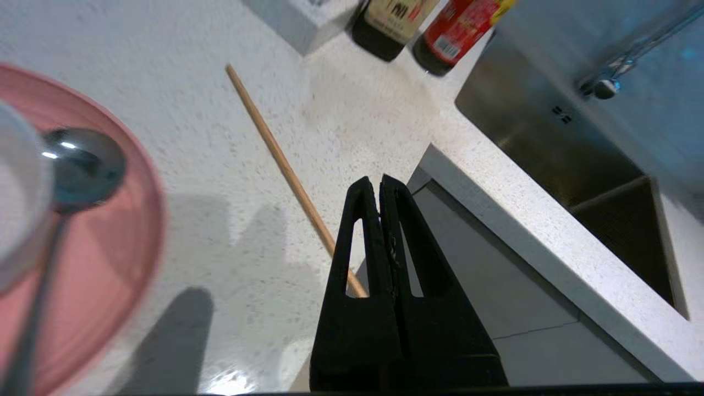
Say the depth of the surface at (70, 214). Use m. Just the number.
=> 0.202
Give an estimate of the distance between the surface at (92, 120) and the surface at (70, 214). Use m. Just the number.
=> 0.057
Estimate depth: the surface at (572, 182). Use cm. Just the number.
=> 90.0
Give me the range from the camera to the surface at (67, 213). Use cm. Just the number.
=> 20.2
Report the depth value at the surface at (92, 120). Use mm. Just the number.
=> 212
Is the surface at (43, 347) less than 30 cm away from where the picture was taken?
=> Yes
